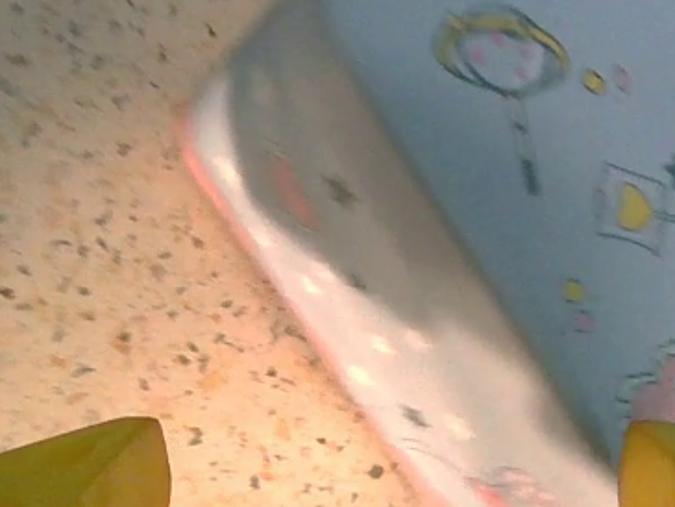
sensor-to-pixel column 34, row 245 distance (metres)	0.137
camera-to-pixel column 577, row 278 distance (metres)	0.101
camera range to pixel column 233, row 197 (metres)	0.136
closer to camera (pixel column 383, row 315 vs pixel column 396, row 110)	pixel column 396, row 110
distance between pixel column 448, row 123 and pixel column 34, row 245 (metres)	0.085
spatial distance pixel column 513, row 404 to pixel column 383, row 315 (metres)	0.025
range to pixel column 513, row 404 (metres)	0.109
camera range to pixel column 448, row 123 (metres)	0.091
